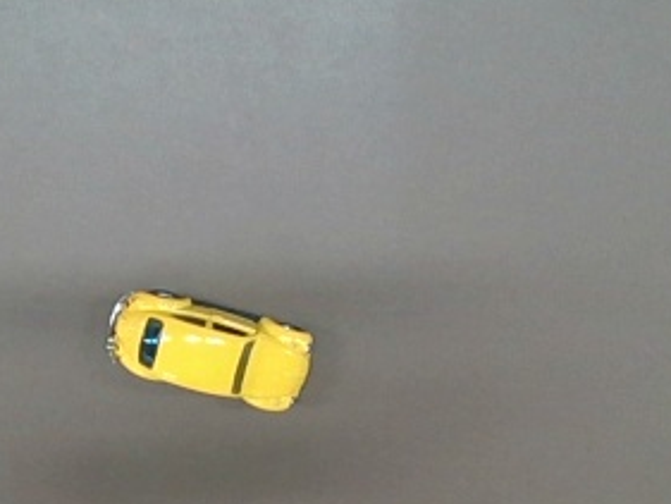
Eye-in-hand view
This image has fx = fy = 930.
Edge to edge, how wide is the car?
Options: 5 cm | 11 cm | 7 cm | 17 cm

5 cm

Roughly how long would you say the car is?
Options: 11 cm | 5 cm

11 cm

